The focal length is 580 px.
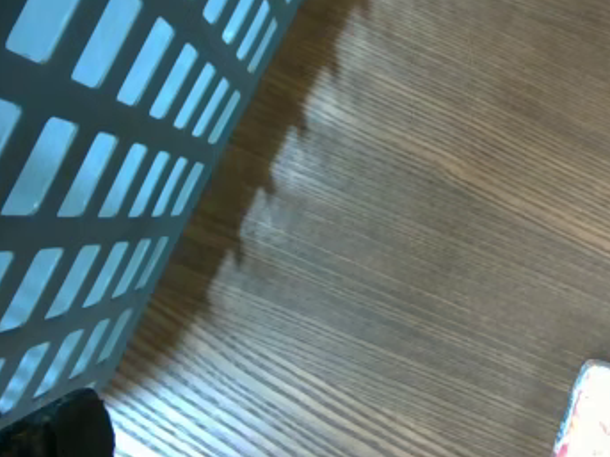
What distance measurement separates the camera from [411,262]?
29.6 cm

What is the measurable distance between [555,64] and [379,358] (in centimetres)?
17.9

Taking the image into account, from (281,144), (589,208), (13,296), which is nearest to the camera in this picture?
(13,296)

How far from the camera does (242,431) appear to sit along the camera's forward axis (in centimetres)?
31.2

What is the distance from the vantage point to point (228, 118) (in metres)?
0.272

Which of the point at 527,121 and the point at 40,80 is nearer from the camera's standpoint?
the point at 40,80

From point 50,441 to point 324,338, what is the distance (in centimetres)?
22.2

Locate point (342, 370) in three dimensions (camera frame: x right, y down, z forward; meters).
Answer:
(0.020, 0.074, 0.302)

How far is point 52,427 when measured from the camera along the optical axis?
90mm

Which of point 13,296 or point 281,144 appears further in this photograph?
point 281,144

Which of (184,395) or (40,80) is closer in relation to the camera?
(40,80)

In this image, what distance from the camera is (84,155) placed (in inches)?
6.91

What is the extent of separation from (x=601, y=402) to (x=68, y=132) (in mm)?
240

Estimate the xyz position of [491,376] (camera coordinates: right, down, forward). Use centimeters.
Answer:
(9.5, 7.6, 28.5)

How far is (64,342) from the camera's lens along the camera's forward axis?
0.230m

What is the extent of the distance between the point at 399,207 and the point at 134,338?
0.514ft

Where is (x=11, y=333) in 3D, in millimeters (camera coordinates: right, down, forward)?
(-86, 31, 191)

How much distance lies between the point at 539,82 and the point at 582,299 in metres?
0.115

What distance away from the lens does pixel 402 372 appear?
29.5cm

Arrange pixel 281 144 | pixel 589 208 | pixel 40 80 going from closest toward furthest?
pixel 40 80
pixel 589 208
pixel 281 144

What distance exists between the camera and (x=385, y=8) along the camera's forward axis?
305 millimetres

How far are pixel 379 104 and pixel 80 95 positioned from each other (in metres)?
0.176

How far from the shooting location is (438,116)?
296mm
